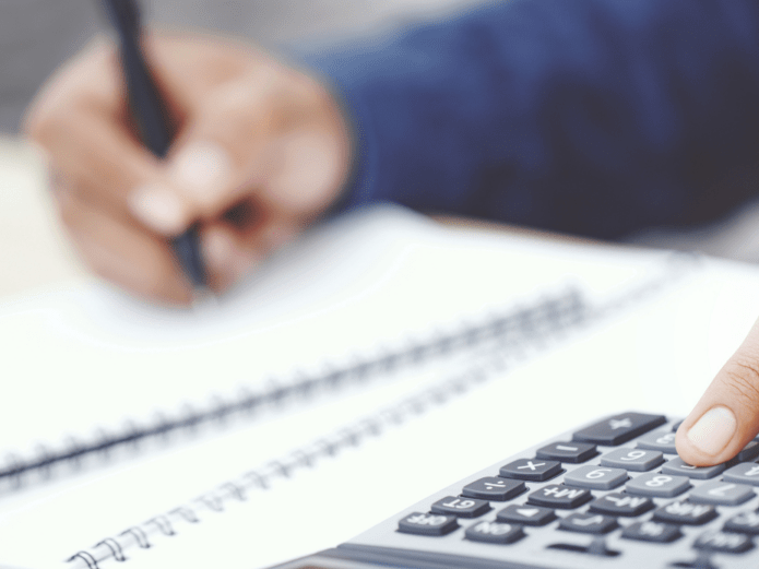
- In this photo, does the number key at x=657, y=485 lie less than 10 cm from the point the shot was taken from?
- No.
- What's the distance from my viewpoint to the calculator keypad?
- Around 30.7 cm.
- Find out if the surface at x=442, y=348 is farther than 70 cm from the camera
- No.
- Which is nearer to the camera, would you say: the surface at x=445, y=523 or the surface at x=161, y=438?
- The nearer one is the surface at x=445, y=523.
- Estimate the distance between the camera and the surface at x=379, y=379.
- I'd estimate 46.3 cm.
